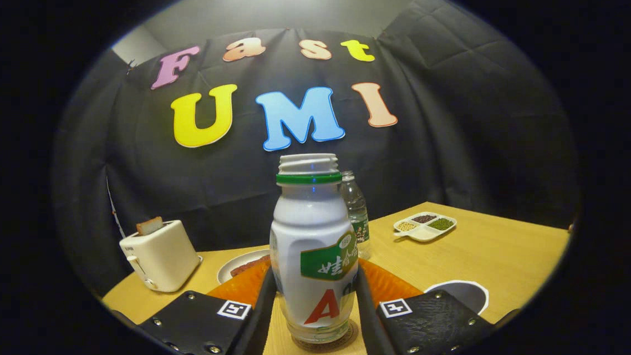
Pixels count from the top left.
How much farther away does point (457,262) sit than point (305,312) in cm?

It's 13.5 centimetres deeper.

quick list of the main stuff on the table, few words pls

toaster with bread, two bottles, plate, divided tray

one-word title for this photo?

Tabletop

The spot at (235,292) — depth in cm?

That's 7.6 centimetres.

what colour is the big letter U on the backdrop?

The letter U is yellow.

